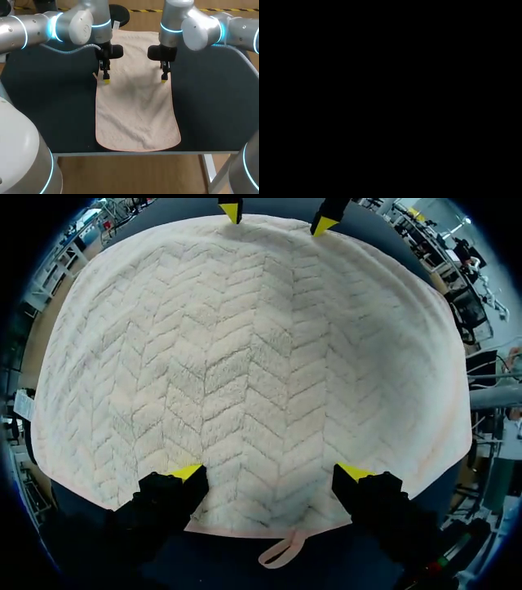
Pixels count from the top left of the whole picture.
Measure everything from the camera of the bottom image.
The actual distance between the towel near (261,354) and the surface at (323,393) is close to 0.046 m.
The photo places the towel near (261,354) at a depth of 0.101 m.
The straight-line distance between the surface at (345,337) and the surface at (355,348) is 0.012 m.
